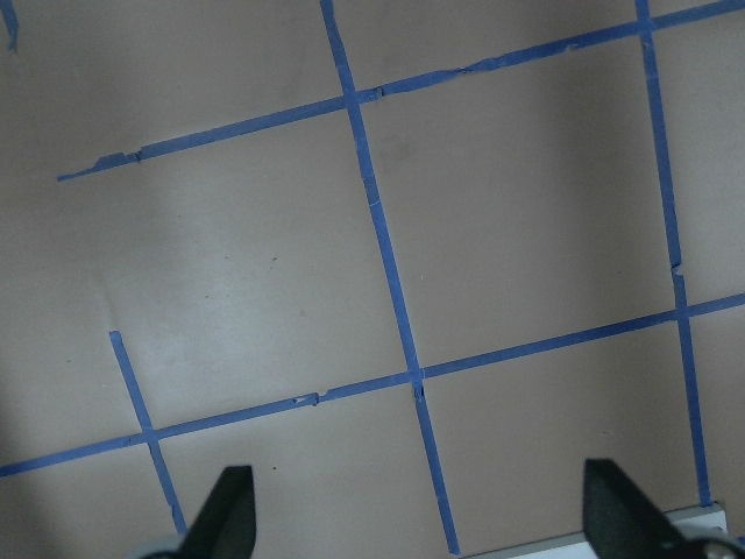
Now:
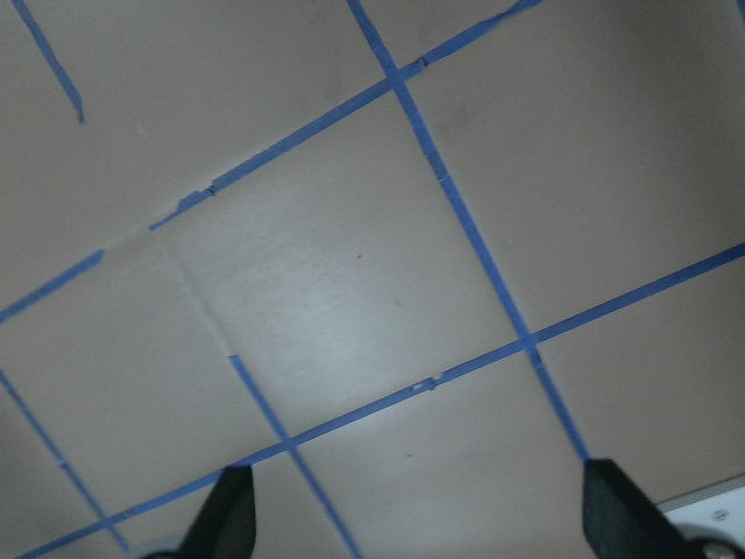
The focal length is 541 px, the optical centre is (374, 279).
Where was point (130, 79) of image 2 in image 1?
[81, 21]
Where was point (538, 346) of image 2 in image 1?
[423, 381]
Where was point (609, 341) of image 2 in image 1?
[488, 390]
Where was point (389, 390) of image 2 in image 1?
[271, 399]
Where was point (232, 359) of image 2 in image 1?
[112, 334]
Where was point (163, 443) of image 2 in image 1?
[8, 411]
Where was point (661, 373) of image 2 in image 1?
[526, 428]
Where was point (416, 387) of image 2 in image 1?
[298, 400]
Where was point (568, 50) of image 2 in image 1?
[508, 119]
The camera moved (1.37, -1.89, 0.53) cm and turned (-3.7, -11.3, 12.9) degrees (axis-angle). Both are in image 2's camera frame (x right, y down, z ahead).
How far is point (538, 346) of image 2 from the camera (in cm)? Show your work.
Same point in image 1: (423, 381)
Lens distortion: small
With the camera's turn undone = (423, 381) rotated by (3.7, 11.3, -12.9) degrees = (551, 323)
Disparity in y = 323 - 346 = -23 px
Pixels from centre = 323 - 279 = 44 px
Depth = (focal length · move down - pixels from centre · move ahead) / disparity = (541 · (-1.89) - 44 · 0.53) / (-23) = (-1022.49 - 23.32) / (-23) = -1045.81 / (-23) = 45.5 cm
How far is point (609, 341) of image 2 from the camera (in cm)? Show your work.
Same point in image 1: (488, 390)
Lens distortion: small
With the camera's turn undone = (488, 390) rotated by (3.7, 11.3, -12.9) degrees = (623, 318)
Disparity in y = 318 - 341 = -23 px
Pixels from centre = 318 - 279 = 39 px
Depth = (focal length · move down - pixels from centre · move ahead) / disparity = (541 · (-1.89) - 39 · 0.53) / (-23) = (-1022.49 - 20.67) / (-23) = -1043.16 / (-23) = 45.4 cm
